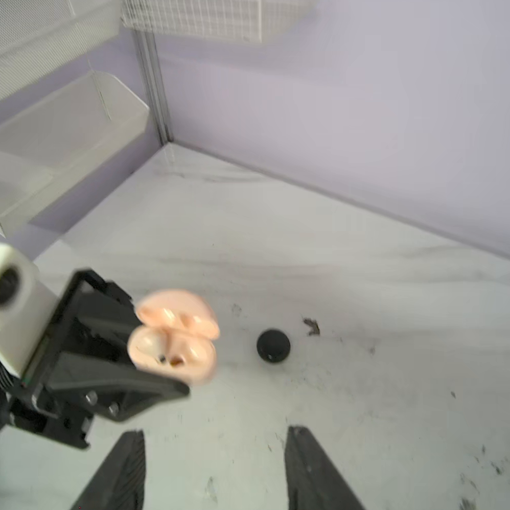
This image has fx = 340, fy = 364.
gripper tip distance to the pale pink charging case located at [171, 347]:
9.2 centimeters.
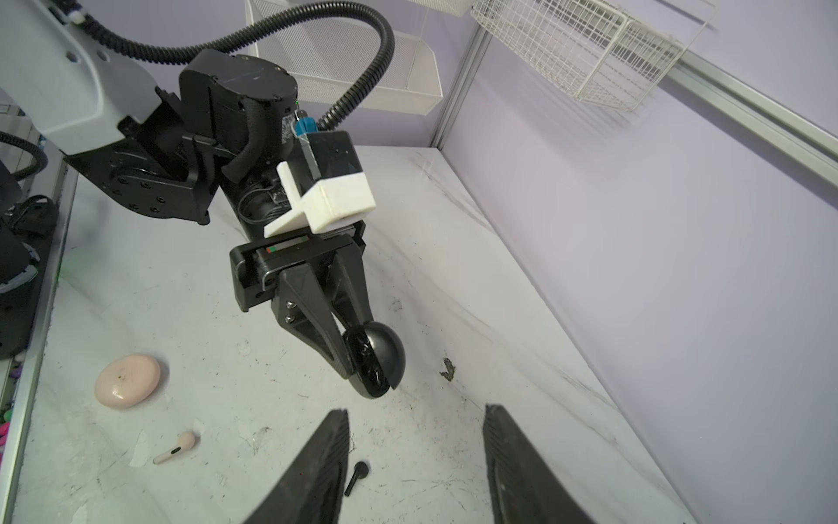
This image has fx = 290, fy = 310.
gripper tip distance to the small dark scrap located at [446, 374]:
36.5 centimeters.
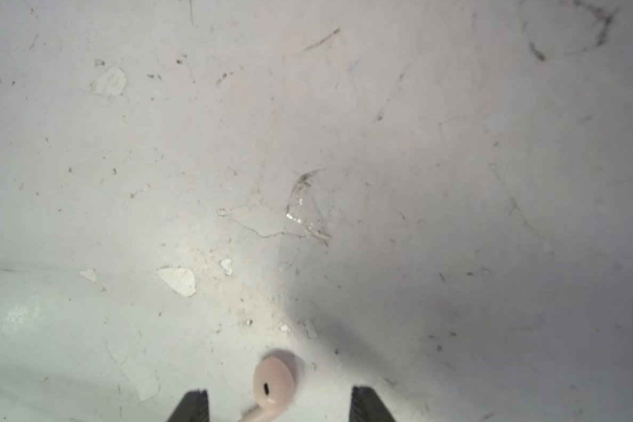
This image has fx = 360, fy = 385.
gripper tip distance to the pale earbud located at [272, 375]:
4.1 centimeters.
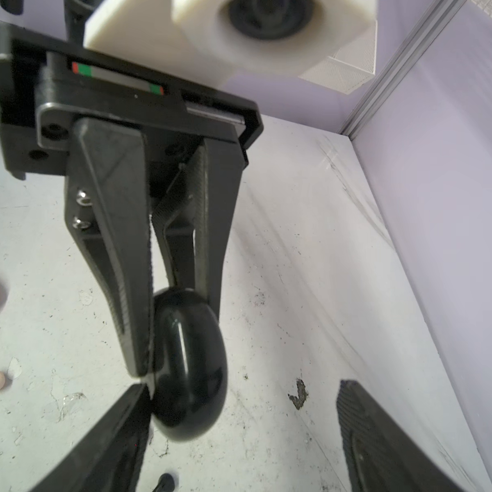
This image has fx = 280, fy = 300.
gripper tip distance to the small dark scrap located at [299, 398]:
29.2 centimeters.
